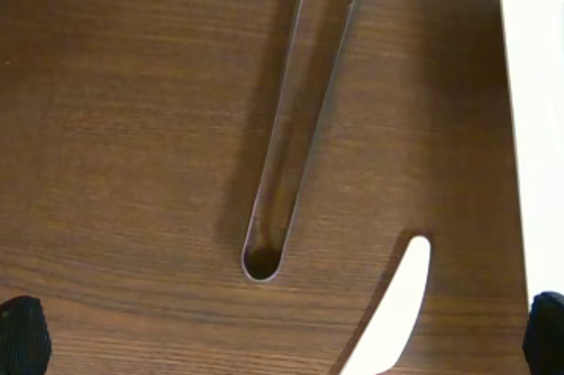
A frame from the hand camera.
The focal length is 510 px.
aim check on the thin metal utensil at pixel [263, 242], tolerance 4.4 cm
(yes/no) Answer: No.
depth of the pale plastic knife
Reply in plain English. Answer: Depth: 27.2 cm.
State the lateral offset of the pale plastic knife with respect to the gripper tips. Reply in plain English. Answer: My estimate is 4.5 cm to the right.
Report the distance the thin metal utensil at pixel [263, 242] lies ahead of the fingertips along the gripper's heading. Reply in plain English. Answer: Roughly 16.3 cm.
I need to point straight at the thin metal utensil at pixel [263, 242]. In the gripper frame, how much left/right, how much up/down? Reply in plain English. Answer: Move the gripper 1.5 cm to the left and 10.5 cm down.
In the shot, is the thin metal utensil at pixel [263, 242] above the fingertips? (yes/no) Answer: Yes.
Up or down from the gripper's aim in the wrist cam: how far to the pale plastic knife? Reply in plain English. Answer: The pale plastic knife is 15.2 cm down.
